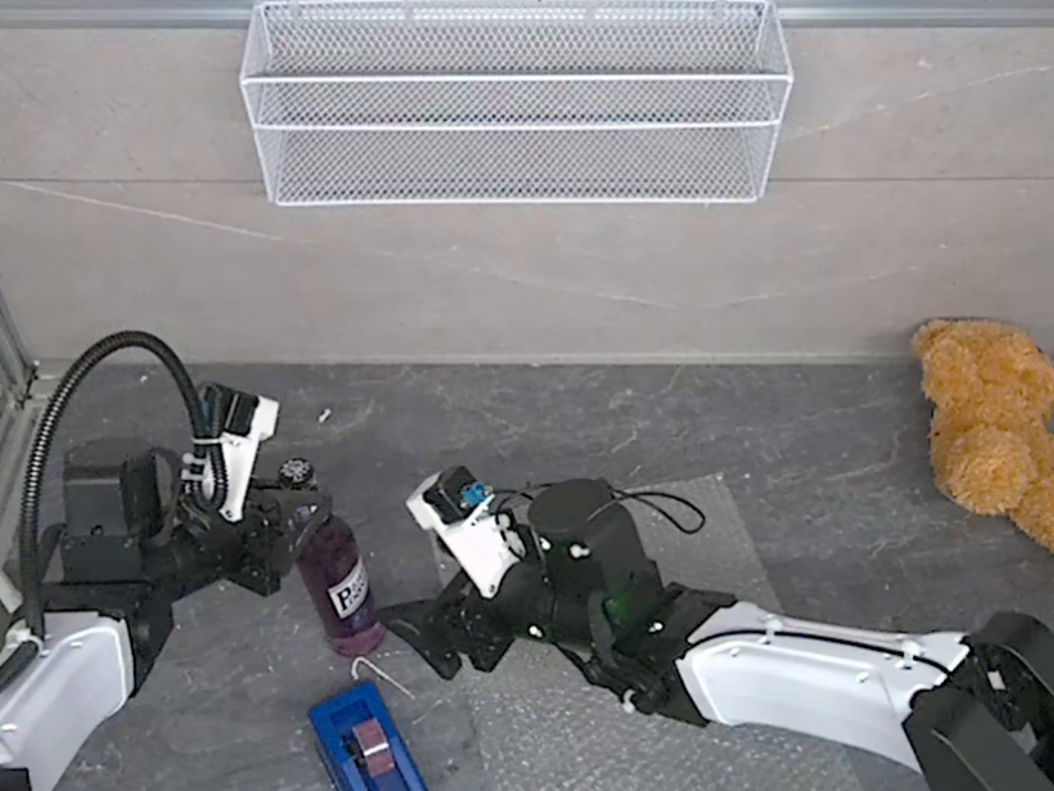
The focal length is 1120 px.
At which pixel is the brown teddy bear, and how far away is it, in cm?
(1001, 459), 94.9 cm
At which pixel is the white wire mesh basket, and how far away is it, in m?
(670, 132), 1.006 m
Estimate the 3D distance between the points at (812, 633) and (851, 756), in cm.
35.9
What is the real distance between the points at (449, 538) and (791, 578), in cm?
41.1
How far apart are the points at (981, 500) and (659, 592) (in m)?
0.38
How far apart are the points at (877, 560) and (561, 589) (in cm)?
46.1
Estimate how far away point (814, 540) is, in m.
1.09
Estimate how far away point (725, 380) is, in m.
1.23
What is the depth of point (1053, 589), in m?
1.06
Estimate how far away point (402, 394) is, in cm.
121.7
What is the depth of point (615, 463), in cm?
115.2
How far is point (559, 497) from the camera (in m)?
0.75
